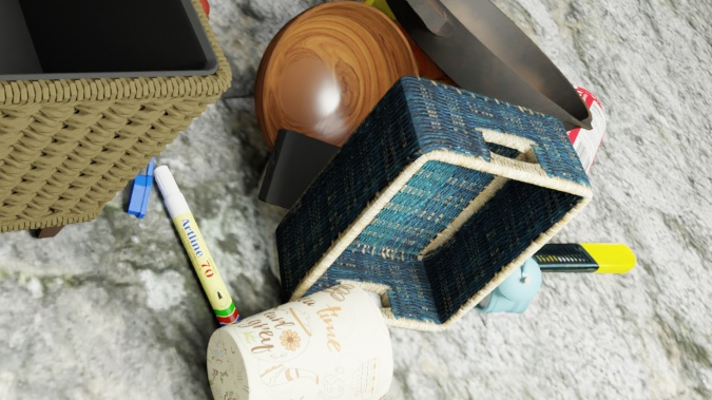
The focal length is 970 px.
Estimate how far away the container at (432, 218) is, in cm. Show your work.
Opposite edges: (466, 90), (289, 299)
True size: about 19.2 cm
Size in pixels = sqrt((466 - 289)^2 + (299 - 90)^2) = 274 px
Depth = focal length * true size / size in pixels = 970 * 19.2 / 274 = 68.0 cm
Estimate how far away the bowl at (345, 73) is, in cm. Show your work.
Opposite edges: (257, 73), (418, 73)
True size: about 13.0 cm
Size in pixels = 418 - 257 = 161 px
Depth = focal length * true size / size in pixels = 970 * 13.0 / 161 = 78.3 cm
